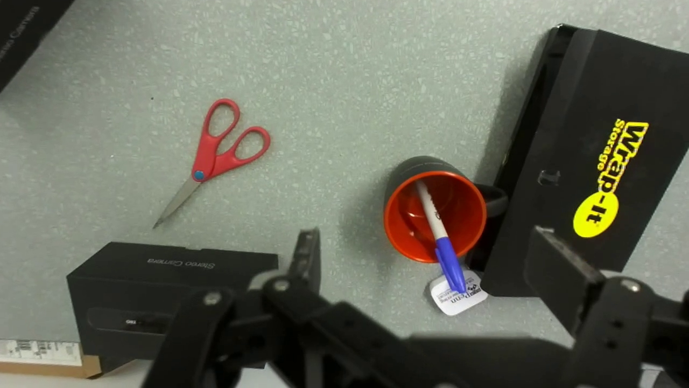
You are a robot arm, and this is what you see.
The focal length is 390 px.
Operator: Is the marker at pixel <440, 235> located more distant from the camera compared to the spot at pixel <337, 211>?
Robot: No.
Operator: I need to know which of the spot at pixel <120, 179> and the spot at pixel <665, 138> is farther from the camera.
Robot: The spot at pixel <120, 179>.
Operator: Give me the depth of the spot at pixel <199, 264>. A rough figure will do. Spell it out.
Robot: Forty-three centimetres.
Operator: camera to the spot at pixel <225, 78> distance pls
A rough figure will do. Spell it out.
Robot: Thirty-nine centimetres.
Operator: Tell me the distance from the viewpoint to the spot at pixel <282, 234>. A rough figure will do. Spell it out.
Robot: Forty-six centimetres.
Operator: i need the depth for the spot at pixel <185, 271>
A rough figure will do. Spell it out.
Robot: Forty-two centimetres.
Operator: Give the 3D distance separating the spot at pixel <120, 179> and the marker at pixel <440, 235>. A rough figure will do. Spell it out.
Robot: Thirty-five centimetres.
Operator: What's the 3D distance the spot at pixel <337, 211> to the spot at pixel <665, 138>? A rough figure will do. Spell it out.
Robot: Thirty-one centimetres.
